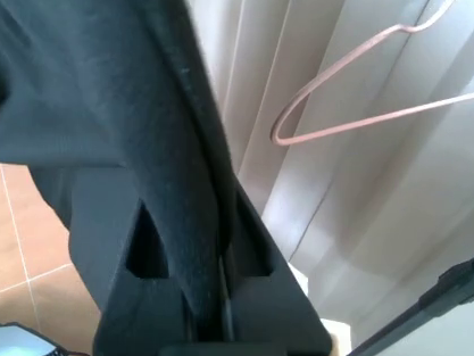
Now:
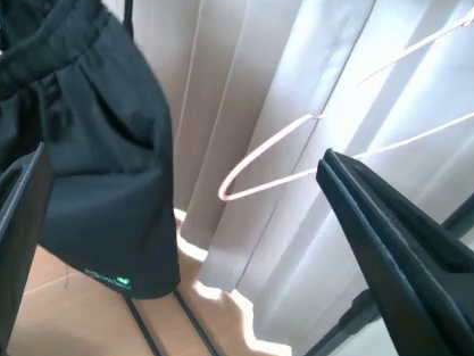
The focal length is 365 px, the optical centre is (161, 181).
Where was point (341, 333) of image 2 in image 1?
[421, 315]
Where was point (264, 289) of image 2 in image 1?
[321, 263]
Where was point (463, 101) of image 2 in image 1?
out of view
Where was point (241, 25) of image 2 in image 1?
out of view
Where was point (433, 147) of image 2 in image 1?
out of view
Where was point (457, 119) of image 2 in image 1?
out of view
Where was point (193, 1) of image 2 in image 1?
out of view
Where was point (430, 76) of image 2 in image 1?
out of view
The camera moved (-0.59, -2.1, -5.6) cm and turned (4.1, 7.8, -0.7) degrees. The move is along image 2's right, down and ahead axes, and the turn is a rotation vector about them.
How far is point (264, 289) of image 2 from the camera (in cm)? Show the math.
In image 1: (321, 263)
Lens distortion: small
Corrected for the turn = (321, 263) rotated by (-4.1, -7.8, 0.7) degrees = (266, 288)
Parallax in x = 266 − 264 = 2 px, too small to triangulate
Depth ≈ 120.0 cm
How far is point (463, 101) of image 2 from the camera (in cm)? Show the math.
In image 1: out of view, so can't triangulate
Depth ≈ 52.7 cm
